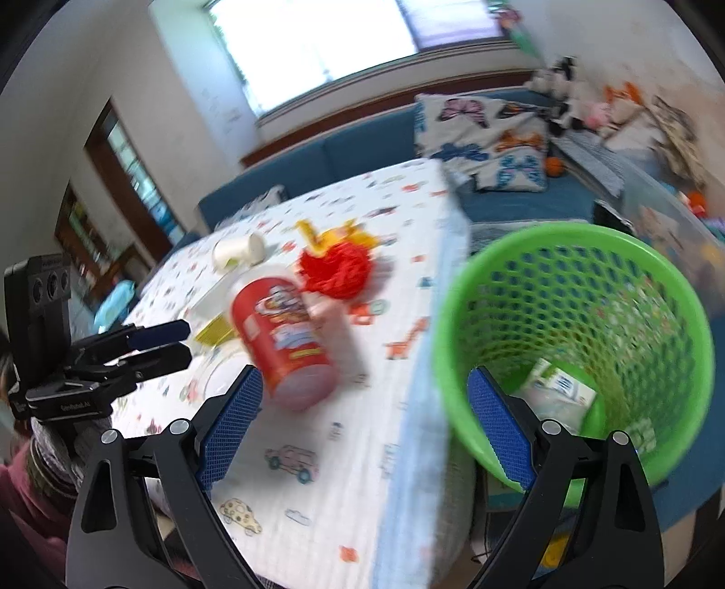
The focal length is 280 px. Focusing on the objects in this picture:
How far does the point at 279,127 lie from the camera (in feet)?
6.094

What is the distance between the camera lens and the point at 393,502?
5.47 inches

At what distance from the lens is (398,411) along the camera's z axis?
18.8 cm

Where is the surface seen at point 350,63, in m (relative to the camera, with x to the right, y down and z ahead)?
(-0.107, -1.660, 1.524)

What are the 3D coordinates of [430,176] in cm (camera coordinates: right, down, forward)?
(11.9, -20.8, 46.5)

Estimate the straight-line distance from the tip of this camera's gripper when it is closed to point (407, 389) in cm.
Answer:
8.3

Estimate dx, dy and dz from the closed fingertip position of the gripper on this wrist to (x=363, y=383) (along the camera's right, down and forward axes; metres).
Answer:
(-0.002, 0.037, 0.088)

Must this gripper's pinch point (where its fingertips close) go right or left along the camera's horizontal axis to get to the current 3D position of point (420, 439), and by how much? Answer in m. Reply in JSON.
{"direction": "right", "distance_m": 0.036}

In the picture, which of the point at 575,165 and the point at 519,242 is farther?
the point at 575,165

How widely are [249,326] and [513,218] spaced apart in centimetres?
85.3

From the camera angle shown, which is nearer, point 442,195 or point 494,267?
point 494,267

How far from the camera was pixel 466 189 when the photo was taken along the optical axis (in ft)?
1.894

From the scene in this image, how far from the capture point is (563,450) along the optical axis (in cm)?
5.4

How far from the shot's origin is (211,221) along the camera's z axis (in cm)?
168.4

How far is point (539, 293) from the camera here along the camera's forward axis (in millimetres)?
292

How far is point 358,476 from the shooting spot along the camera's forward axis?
16.1 centimetres

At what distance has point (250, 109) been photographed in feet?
5.841

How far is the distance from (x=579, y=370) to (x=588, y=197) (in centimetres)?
76.0

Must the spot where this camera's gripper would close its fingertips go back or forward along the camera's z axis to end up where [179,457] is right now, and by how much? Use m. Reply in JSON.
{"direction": "back", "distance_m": 0.077}

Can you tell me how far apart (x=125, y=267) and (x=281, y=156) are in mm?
2785

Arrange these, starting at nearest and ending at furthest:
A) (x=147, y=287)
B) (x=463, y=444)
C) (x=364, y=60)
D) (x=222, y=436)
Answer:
1. (x=222, y=436)
2. (x=463, y=444)
3. (x=147, y=287)
4. (x=364, y=60)

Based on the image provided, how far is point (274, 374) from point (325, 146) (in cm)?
135.5

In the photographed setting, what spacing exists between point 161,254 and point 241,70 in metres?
2.047

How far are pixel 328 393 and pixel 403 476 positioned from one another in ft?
0.307

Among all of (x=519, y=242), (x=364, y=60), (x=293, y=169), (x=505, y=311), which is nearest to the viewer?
(x=519, y=242)

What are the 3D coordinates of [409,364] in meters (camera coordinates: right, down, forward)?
(0.035, 0.057, 0.213)

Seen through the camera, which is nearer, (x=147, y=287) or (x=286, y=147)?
(x=147, y=287)
